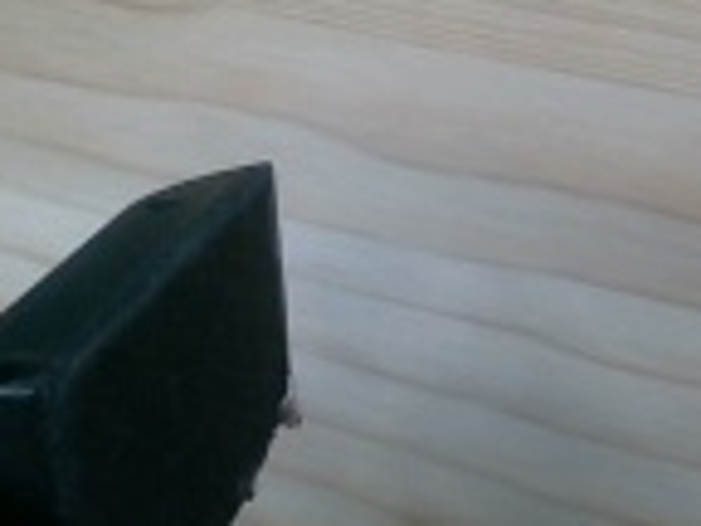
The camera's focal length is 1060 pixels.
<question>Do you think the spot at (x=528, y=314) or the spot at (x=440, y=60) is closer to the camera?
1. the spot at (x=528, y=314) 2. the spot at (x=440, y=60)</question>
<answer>1.</answer>
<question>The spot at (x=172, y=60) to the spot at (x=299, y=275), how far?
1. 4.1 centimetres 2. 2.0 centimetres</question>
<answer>1.</answer>
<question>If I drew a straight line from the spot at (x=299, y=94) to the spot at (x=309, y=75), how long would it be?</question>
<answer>0.3 centimetres</answer>
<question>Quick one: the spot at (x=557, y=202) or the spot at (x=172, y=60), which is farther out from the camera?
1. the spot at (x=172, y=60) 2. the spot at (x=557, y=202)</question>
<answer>1.</answer>
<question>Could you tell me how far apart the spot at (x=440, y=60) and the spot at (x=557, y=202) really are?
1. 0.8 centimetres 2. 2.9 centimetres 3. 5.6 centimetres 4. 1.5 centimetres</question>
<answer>2.</answer>
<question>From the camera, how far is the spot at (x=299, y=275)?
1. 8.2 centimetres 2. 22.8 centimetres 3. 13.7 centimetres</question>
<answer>3.</answer>
